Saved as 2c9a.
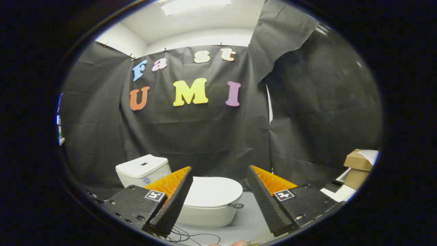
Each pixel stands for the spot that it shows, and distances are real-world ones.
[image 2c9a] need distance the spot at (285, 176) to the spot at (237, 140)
0.68 m
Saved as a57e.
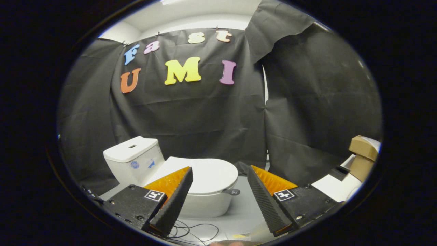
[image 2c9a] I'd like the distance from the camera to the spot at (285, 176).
0.70 m
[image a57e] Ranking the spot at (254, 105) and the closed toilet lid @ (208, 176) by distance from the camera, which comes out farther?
The spot at (254, 105)
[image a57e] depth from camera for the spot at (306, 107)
0.54 m
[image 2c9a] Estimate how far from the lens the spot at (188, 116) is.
1.15 m
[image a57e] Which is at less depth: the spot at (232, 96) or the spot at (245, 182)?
The spot at (245, 182)
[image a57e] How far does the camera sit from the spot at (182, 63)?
0.97 m
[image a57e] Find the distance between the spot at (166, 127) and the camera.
1.08 m
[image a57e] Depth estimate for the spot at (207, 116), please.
1.12 m
